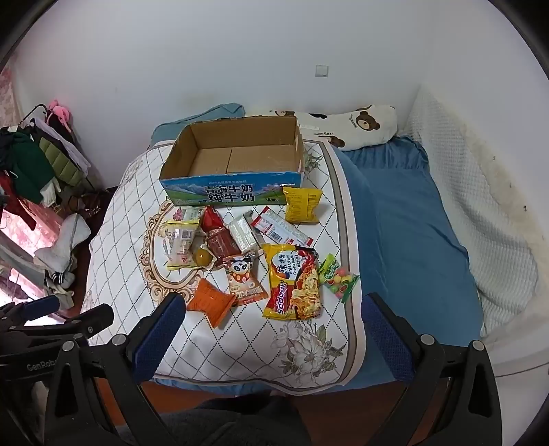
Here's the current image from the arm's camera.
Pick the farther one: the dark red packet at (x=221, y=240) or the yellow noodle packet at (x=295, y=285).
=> It would be the dark red packet.
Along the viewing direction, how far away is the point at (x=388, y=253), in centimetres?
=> Roughly 79.5 centimetres.
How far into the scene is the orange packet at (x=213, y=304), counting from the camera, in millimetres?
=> It's 422 millimetres away.
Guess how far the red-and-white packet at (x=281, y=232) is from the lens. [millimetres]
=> Roughly 500 millimetres.
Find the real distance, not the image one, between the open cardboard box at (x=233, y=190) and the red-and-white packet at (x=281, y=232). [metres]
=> Straight line: 0.147 metres.
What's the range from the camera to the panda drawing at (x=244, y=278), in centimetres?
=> Somewhere near 44.8 centimetres.
